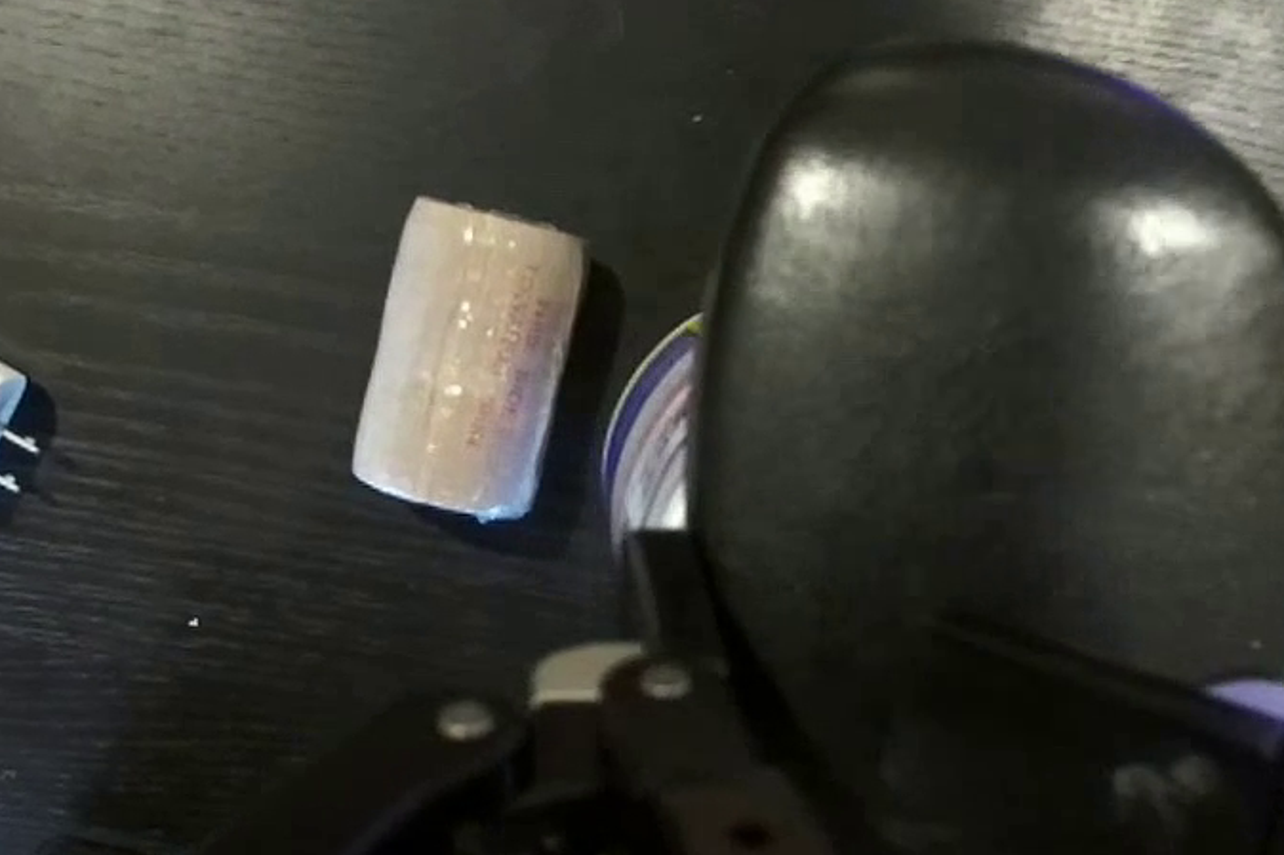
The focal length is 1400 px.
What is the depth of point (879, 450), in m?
0.151
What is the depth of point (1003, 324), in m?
0.149
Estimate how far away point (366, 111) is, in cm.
39.7
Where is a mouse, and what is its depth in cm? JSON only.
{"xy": [1022, 358], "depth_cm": 14.9}
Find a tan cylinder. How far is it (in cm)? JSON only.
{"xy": [473, 358], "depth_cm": 36.1}
